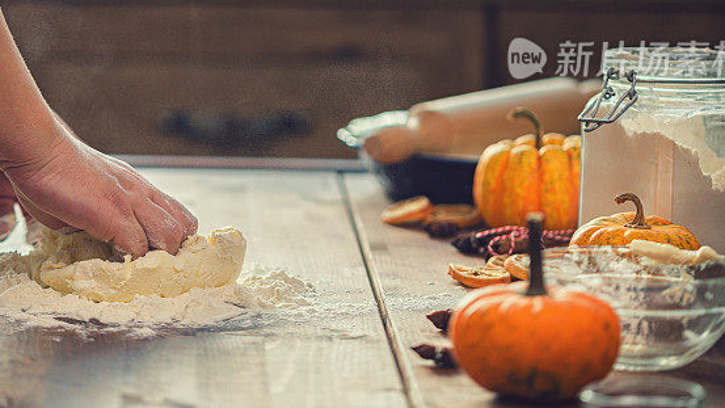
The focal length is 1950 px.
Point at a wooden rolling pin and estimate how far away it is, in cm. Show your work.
Location: (483, 120)
Endpoints: (362, 146), (598, 88)
Size in the image = sqrt((598 - 362)^2 + (146 - 88)^2) = 243 px
Actual size: about 20.2 cm
Distance = focal length * actual size / size in the image = 1950 * 20.2 / 243 = 162.1 cm
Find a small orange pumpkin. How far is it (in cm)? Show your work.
Location: (535, 335)
Endpoints: (450, 328), (619, 343)
Size in the image = sqrt((619 - 450)^2 + (343 - 328)^2) = 170 px
Actual size: about 9.8 cm
Distance = focal length * actual size / size in the image = 1950 * 9.8 / 170 = 112.4 cm
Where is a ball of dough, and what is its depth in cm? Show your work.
Location: (137, 273)
Endpoints: (32, 268), (241, 263)
Size in the image = sqrt((241 - 32)^2 + (268 - 263)^2) = 209 px
Actual size: about 14.4 cm
Distance = focal length * actual size / size in the image = 1950 * 14.4 / 209 = 134.4 cm
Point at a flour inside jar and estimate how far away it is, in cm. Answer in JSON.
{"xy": [681, 175], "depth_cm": 135.1}
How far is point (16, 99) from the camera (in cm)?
126.0
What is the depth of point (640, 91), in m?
1.371
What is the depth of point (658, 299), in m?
1.163
